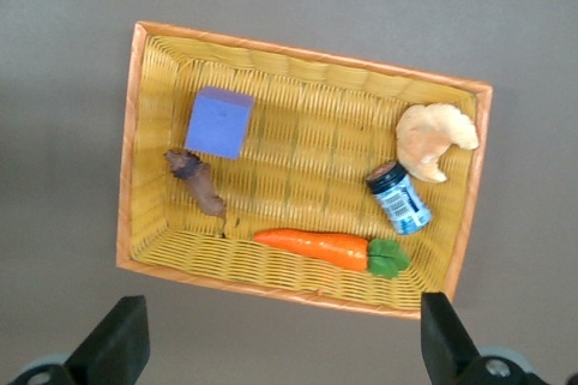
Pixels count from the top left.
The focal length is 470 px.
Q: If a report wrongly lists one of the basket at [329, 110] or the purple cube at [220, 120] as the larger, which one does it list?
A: the purple cube
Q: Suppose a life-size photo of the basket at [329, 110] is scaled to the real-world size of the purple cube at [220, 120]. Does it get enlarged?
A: no
